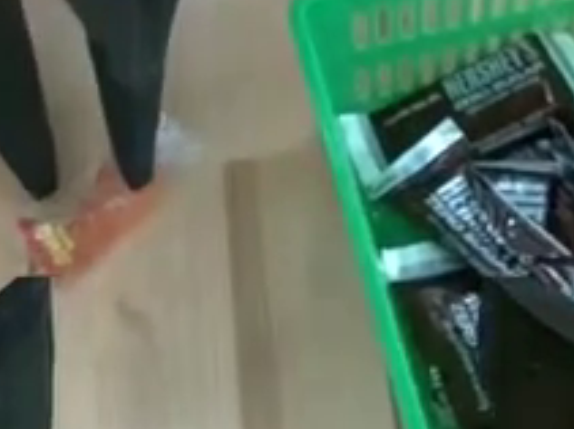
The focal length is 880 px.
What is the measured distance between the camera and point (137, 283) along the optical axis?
0.914ft

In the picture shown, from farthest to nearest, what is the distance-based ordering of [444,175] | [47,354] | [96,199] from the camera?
[96,199] > [444,175] > [47,354]

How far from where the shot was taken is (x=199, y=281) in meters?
0.278

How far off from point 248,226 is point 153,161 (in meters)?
0.037

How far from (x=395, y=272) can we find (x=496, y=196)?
3.6cm

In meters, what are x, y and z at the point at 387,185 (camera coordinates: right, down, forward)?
(0.029, -0.009, 0.264)

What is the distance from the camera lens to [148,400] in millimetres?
265

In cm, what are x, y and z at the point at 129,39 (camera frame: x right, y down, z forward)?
(-4.5, -5.0, 24.6)

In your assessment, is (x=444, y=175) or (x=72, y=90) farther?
(x=72, y=90)

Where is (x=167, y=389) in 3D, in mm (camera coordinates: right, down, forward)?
(-36, 52, 266)

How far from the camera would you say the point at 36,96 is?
28.0 cm

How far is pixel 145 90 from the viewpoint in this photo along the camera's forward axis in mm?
260

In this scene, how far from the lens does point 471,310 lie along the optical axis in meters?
0.245

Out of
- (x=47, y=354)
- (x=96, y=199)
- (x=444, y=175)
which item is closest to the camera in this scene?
(x=47, y=354)

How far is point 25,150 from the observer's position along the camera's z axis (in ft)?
0.900

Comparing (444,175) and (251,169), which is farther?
(251,169)

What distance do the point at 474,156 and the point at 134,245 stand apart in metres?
0.109

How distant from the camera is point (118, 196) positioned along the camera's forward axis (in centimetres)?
28.7

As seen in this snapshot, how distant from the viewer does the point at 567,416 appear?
0.091 meters

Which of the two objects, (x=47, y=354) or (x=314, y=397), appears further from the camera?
(x=314, y=397)

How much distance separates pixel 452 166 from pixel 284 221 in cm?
5.6

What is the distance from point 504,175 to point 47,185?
0.142m
